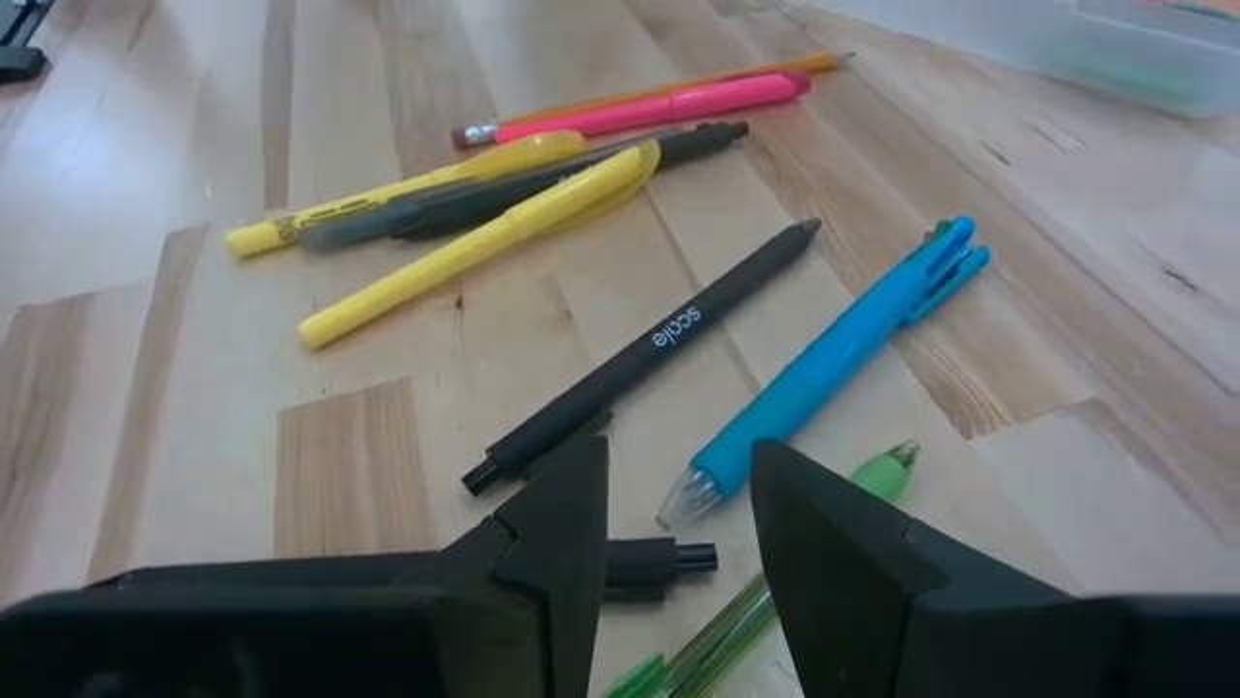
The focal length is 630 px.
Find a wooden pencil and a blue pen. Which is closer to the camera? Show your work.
Wooden pencil: at (816, 63), depth ≈ 29.5 cm
Blue pen: at (834, 369), depth ≈ 17.3 cm
Depths: 17.3 < 29.5
Answer: blue pen
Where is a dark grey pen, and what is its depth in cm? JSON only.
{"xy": [524, 185], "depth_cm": 23.1}
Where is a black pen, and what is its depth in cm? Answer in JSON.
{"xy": [650, 351], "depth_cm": 18.1}
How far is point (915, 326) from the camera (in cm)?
19.3
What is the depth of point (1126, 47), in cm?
25.1
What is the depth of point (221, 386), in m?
0.186
